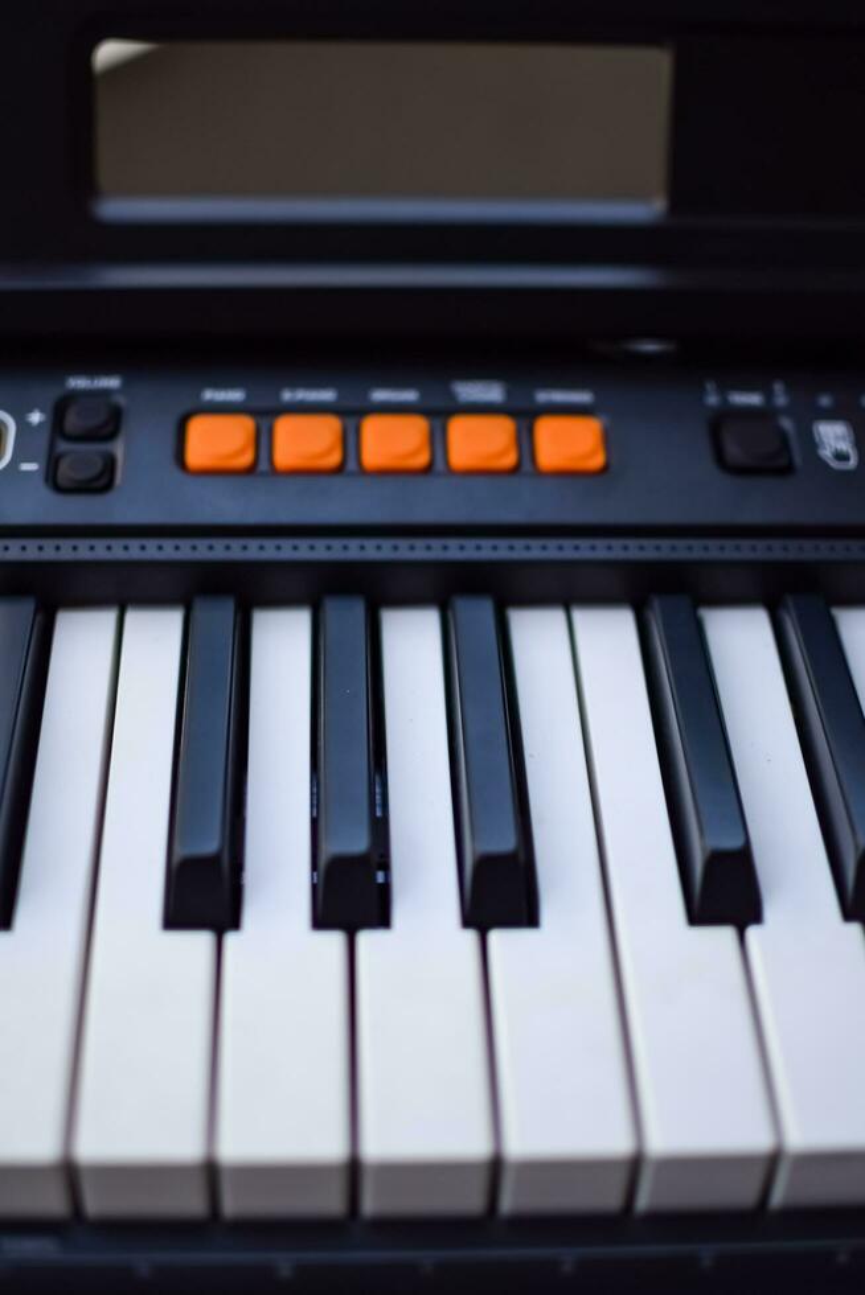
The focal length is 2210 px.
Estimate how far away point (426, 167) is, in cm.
38.5
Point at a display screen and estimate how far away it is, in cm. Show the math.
Location: (382, 120)
Endpoints: (97, 116), (664, 124)
Span in the image = sqrt((664 - 97)^2 + (124 - 116)^2) = 567 px
Real span ≈ 9.9 cm
Depth = focal length * real span / span in the image = 2210 * 9.9 / 567 = 38.6 cm
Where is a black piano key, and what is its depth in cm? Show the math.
Location: (699, 769)
Endpoints: (664, 595), (728, 923)
Span in the image = sqrt((728 - 664)^2 + (923 - 595)^2) = 334 px
Real span ≈ 5.1 cm
Depth = focal length * real span / span in the image = 2210 * 5.1 / 334 = 33.7 cm
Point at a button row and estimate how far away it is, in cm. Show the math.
Location: (393, 442)
Endpoints: (187, 442), (603, 442)
Span in the image = 603 - 187 = 416 px
Real span ≈ 6.7 cm
Depth = focal length * real span / span in the image = 2210 * 6.7 / 416 = 35.6 cm
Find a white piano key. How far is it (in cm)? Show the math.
Location: (667, 956)
Endpoints: (593, 612), (720, 1204)
Span in the image = sqrt((720 - 593)^2 + (1204 - 612)^2) = 605 px
Real span ≈ 8.6 cm
Depth = focal length * real span / span in the image = 2210 * 8.6 / 605 = 31.4 cm
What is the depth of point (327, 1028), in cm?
30.9
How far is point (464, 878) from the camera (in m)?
0.32
